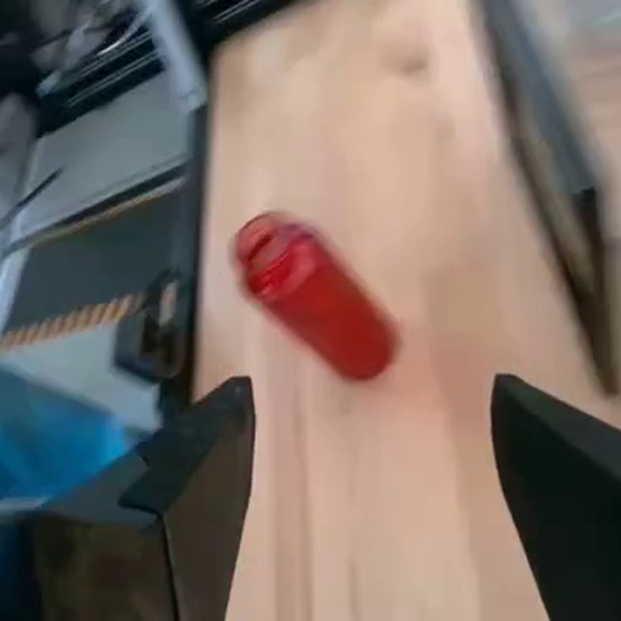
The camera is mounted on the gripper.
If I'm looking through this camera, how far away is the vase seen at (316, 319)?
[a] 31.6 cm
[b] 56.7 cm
a
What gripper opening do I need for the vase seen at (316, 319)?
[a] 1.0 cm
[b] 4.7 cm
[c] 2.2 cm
b
